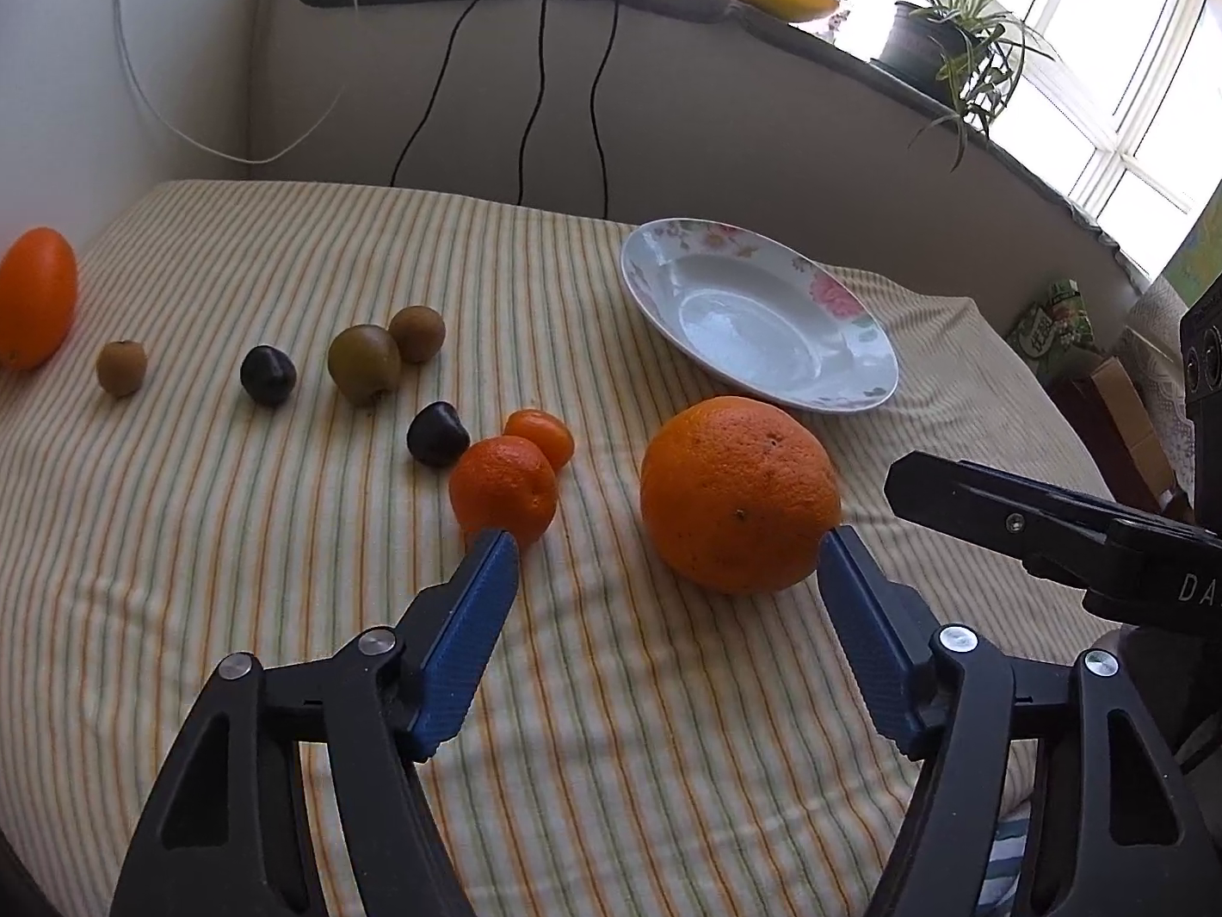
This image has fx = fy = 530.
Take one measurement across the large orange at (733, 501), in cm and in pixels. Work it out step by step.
Actual size ≈ 6.7 cm
Opposite edges: (691, 580), (782, 411)
Size in pixels = √((782 − 691)² + (580 − 411)²) = 192 px
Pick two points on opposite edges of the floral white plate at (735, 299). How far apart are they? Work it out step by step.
Actual size ≈ 17.4 cm
Opposite edges: (626, 241), (894, 390)
Size in pixels = √((894 − 626)² + (390 − 241)²) = 307 px
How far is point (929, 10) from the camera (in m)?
0.441
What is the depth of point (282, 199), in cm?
26.5
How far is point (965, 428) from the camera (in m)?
0.344
